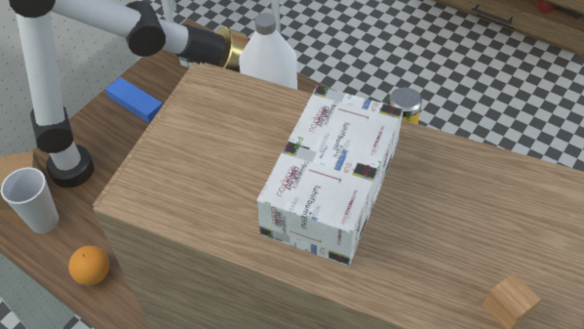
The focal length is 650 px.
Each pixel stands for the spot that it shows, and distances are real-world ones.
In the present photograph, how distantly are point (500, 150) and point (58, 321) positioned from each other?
152.9cm

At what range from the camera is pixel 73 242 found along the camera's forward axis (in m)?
1.074

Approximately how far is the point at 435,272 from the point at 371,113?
160 mm

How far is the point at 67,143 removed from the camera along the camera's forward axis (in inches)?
41.68

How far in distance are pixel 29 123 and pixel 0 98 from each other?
112 millimetres

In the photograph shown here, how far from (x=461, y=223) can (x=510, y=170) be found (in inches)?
3.32

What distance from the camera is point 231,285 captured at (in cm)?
65.3

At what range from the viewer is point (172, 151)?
689 millimetres

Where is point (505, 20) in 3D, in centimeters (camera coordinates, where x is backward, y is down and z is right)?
(-241.3, -52.4, 77.9)

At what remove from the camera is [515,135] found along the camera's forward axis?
2.275 metres

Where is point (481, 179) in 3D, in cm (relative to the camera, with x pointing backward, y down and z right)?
(-66.1, 1.4, 18.8)

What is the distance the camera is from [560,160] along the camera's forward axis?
7.240 ft

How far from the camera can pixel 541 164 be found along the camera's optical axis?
2.199 feet

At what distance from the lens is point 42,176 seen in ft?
3.361

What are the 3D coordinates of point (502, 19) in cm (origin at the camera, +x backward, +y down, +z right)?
(-241.8, -53.3, 77.0)

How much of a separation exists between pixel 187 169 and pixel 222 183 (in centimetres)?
4.2

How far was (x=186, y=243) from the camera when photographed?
62.2 centimetres
